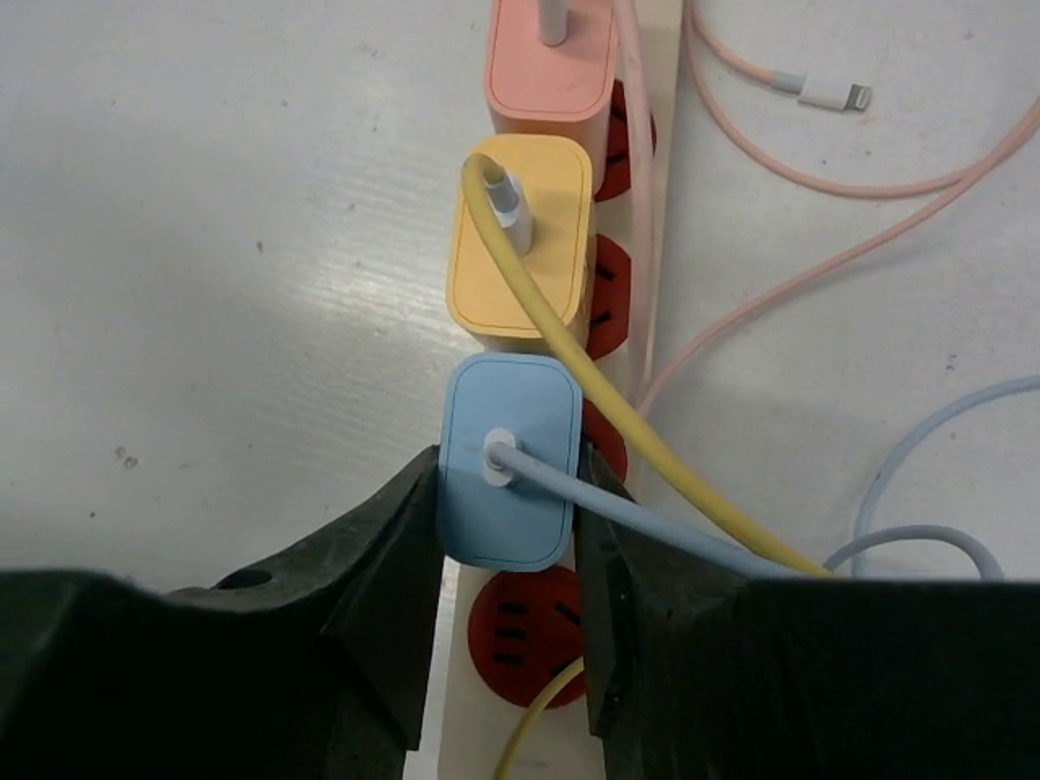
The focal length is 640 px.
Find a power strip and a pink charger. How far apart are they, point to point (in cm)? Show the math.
Power strip: pixel (561, 748), depth ~ 16.6 cm
Pink charger: pixel (550, 47), depth ~ 13.2 cm
Gap in the image plane ~ 16.5 cm
Depth gap = 16.6 - 13.2 = 3.4 cm
Distance = sqrt(gap in the image plane**2 + depth gap**2) = sqrt(16.5**2 + 3.4**2) = 16.8 cm
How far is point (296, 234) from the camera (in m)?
0.21
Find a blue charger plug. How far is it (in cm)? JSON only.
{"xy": [499, 527], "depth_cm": 12.6}
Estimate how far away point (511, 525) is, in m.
0.13
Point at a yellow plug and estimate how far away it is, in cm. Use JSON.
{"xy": [550, 166], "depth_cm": 12.8}
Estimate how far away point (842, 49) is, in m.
0.20
